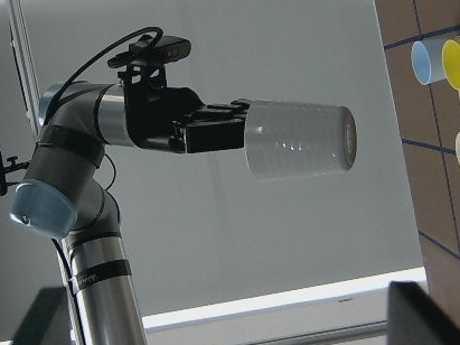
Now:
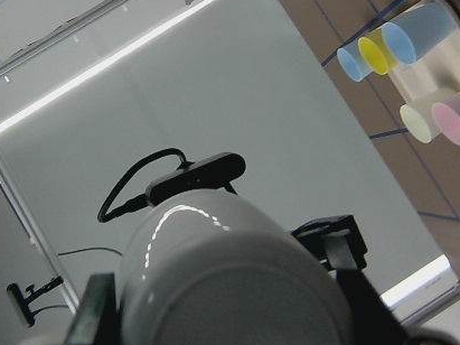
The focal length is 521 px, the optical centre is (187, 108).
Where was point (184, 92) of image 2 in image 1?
[228, 18]
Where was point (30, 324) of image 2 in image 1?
[1, 193]
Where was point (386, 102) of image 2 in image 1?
[438, 115]
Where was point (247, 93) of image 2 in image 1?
[291, 43]
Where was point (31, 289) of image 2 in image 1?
[13, 160]
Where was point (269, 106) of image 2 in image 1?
[306, 64]
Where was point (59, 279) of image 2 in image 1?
hidden
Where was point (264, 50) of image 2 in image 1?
[325, 6]
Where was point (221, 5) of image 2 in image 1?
out of view
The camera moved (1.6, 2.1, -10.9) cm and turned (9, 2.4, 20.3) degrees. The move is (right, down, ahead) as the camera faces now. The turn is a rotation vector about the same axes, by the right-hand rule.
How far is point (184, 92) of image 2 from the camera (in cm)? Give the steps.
Match in image 1: (228, 18)
Lens distortion: small
Without the rotation = (228, 18) rotated by (-9, -2.4, -20.3) degrees = (187, 94)
Disparity in x = 187 - 184 = 3 px, too small to triangulate
Depth ≈ 272.0 cm
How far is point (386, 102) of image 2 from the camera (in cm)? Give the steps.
Match in image 1: (438, 115)
Lens distortion: small
Without the rotation = (438, 115) rotated by (-9, -2.4, -20.3) degrees = (414, 112)
Disparity in x = 414 - 386 = 28 px
Pixels from centre = 414 - 187 = 227 px
Depth = (focal length · move right - pixels from centre · move ahead) / disparity = (521 · 1.6 - 227 · (-10.9)) / 28 = (833.6 - (-2474.3)) / 28 = 3307.9 / 28 = 118.1 cm
